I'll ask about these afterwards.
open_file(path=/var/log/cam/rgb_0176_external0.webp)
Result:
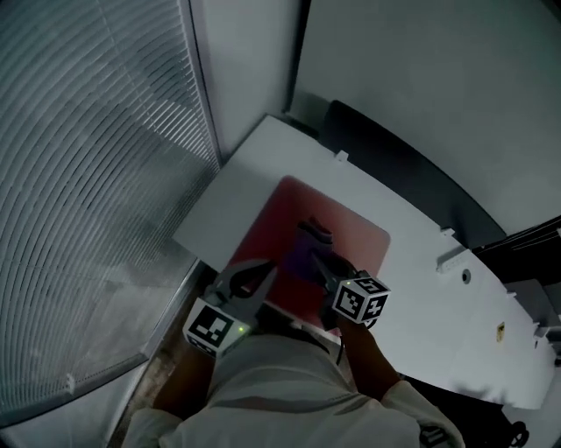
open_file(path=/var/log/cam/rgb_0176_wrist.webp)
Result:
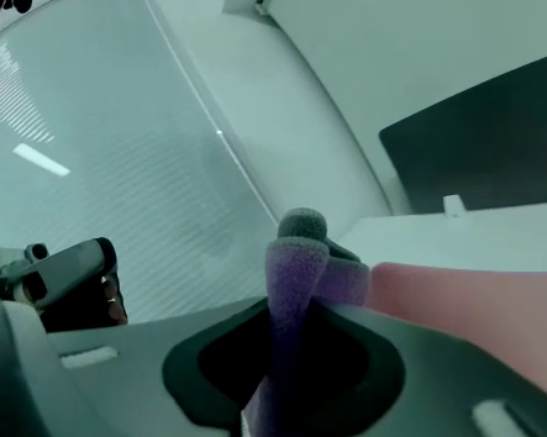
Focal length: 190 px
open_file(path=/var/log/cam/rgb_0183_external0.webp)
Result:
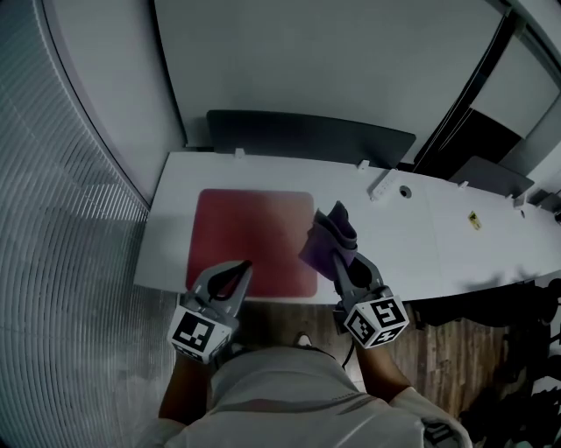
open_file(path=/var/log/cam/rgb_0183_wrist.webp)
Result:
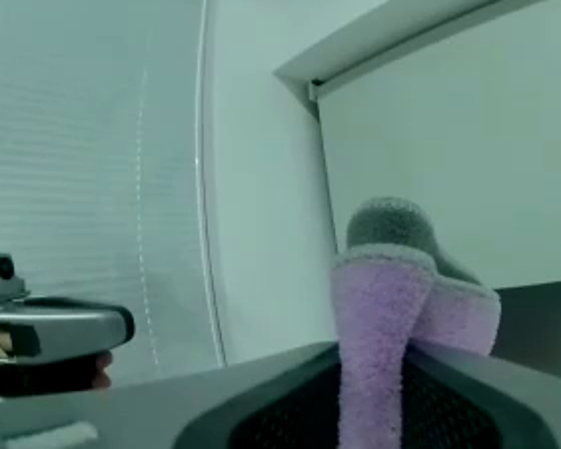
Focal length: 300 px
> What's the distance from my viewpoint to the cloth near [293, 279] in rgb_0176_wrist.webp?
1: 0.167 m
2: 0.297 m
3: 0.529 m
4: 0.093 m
4
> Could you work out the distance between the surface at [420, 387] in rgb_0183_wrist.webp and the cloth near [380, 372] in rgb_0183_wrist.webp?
0.014 m
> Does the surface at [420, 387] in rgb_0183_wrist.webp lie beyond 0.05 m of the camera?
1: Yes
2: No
1
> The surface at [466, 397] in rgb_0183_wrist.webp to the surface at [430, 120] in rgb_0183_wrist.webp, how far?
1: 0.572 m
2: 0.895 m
2
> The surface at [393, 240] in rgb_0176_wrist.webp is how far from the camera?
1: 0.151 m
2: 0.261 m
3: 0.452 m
3
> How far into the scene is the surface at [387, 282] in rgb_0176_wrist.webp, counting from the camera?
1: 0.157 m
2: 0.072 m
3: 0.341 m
3
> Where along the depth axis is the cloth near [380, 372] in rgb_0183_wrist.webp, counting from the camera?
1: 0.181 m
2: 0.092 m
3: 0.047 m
2
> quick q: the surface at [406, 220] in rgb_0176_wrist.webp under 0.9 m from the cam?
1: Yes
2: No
1
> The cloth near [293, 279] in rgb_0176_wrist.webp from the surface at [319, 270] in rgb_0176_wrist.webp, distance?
0.014 m
